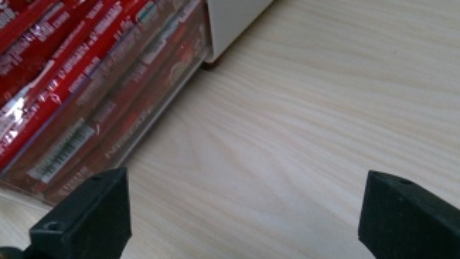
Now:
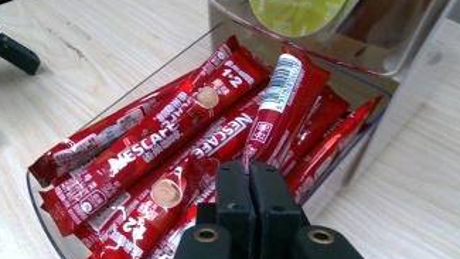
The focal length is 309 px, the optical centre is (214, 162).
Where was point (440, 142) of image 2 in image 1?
[319, 12]
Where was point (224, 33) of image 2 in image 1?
out of view
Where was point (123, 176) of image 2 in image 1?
out of view
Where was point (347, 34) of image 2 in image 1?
out of view
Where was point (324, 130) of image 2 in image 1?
out of view
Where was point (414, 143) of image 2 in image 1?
[293, 17]
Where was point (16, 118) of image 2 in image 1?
out of view
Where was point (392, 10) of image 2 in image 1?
out of view
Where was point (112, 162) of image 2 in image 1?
out of view
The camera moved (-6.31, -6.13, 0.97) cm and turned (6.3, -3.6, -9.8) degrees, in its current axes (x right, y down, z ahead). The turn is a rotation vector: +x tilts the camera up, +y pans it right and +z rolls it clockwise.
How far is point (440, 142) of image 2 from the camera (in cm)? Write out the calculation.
In image 1: (319, 12)
Lens distortion: small
With the camera's turn undone = (319, 12) rotated by (-6.3, 3.6, 9.8) degrees = (357, 70)
Disparity in x = 357 − 440 = -83 px
Pixels from centre = 357 − 214 = 143 px
Depth = (focal length × move right − pixels from centre × move ahead) / disparity = (309 × (-6.31) − 143 × 0.97) / (-83) = (-1949.79 − 138.71) / (-83) = -2088.5 / (-83) = 25.2 cm
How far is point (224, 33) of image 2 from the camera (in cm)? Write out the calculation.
In image 1: out of view, so can't triangulate
Estimated depth ≈ 20.0 cm
